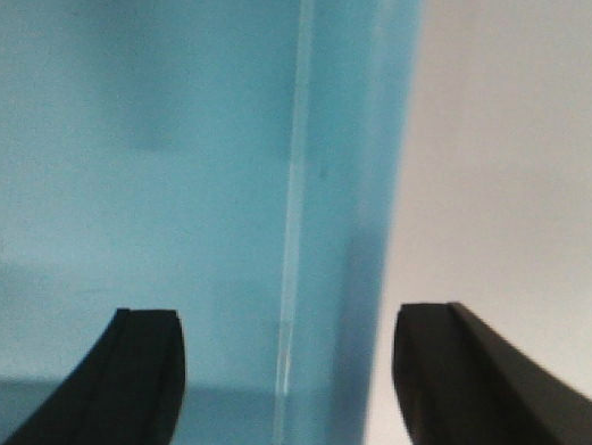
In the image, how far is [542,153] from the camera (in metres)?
0.179

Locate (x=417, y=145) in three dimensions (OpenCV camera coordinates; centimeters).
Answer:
(3.8, -2.5, 18.0)

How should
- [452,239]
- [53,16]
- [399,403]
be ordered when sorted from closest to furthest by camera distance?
[399,403] → [53,16] → [452,239]

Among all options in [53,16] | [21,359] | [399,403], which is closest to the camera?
[399,403]

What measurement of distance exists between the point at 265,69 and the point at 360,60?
3.1cm

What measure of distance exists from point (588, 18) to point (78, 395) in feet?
0.544

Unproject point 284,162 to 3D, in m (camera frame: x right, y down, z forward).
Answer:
(-0.004, -0.021, 0.193)

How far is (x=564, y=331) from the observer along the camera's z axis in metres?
0.204

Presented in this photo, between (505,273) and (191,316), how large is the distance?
0.110 m

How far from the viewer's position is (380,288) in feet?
0.645

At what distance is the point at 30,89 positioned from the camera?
176 mm

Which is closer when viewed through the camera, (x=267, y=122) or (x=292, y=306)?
(x=267, y=122)

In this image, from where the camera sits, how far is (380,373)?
20.6cm

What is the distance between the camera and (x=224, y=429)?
0.219 metres

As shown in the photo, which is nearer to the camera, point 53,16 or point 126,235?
point 53,16

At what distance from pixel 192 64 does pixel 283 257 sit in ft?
0.242

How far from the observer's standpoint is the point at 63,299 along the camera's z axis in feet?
0.672

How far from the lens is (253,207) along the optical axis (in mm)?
196

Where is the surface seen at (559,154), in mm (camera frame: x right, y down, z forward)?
(82, -21, 179)

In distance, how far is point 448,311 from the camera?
11.0 cm

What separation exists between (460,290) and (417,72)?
0.075 meters

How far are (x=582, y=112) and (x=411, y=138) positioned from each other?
51 millimetres

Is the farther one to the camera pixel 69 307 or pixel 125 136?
pixel 69 307
